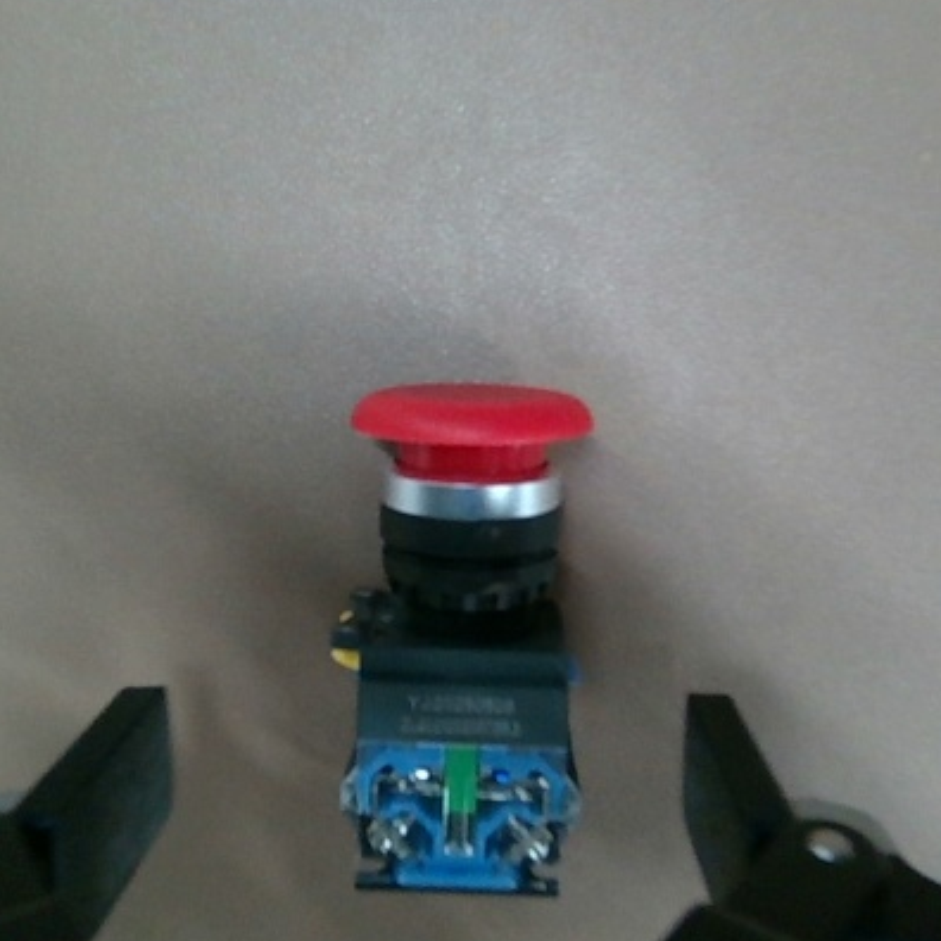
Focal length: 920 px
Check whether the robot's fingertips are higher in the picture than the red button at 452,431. No
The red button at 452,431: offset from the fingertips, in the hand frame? Right: 4 mm, then up: 57 mm, then back: 25 mm
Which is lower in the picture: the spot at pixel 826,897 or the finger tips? The spot at pixel 826,897
